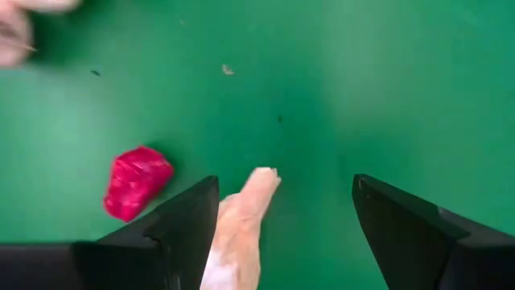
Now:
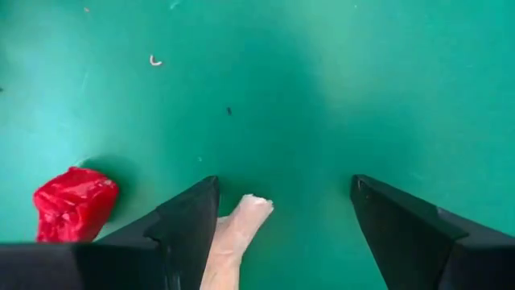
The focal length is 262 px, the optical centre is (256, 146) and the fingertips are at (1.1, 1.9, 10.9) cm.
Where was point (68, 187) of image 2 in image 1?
[136, 161]
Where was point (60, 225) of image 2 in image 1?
[127, 191]
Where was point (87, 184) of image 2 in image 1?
[150, 161]
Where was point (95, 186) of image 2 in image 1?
[156, 164]
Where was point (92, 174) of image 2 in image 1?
[154, 154]
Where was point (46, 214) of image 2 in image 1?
[117, 180]
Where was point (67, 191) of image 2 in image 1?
[136, 164]
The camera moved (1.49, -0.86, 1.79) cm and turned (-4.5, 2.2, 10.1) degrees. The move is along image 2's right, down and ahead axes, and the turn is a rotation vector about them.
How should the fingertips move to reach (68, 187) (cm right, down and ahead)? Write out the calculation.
Same point in image 1: (136, 161)
Lens distortion: small
With the camera's turn undone = (136, 161) rotated by (4.5, -2.2, -10.1) degrees = (127, 163)
Parallax in x = 127 - 68 = 59 px
Pixels from centre = 127 - 256 = -129 px
Depth = (focal length * move right - pixels from centre * move ahead) / parallax = (262 * 1.49 - (-129) * 1.79) / 59 = (390.38 - (-230.91)) / 59 = 621.29 / 59 = 10.5 cm
Right of the camera = (x - centre x) * depth / focal length = (68 - 256) * 10.5 / 262 = -7.5 cm
Down from the camera = (y - centre y) * depth / focal length = (187 - 146) * 10.5 / 262 = 1.6 cm
From the fingertips = (right, down, depth) - fingertips = (-7.5, 1.6, 10.5) - (1.1, 1.9, 10.9) = (-8.6, -0.3, -0.4) cm
Between the fingers? no
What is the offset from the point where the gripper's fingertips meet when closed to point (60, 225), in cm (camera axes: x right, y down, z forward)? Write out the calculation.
Same point in image 1: (127, 191)
Lens distortion: small
With the camera's turn undone = (127, 191) rotated by (4.5, -2.2, -10.1) degrees = (124, 194)
Parallax in x = 124 - 60 = 64 px
Pixels from centre = 124 - 256 = -132 px
Depth = (focal length * move right - pixels from centre * move ahead) / parallax = (262 * 1.49 - (-132) * 1.79) / 64 = (390.38 - (-236.28)) / 64 = 626.66 / 64 = 9.8 cm
Right of the camera = (x - centre x) * depth / focal length = (60 - 256) * 9.8 / 262 = -7.3 cm
Down from the camera = (y - centre y) * depth / focal length = (225 - 146) * 9.8 / 262 = 3.0 cm
From the fingertips = (right, down, depth) - fingertips = (-7.3, 3.0, 9.8) - (1.1, 1.9, 10.9) = (-8.4, 1.1, -1.1) cm
Between the fingers? no
